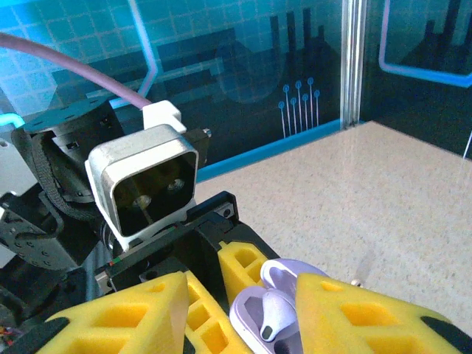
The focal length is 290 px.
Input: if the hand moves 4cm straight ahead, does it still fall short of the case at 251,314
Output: no
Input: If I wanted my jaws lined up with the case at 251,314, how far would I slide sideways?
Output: right: 0.4cm
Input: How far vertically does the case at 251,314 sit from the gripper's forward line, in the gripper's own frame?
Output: down: 3.2cm
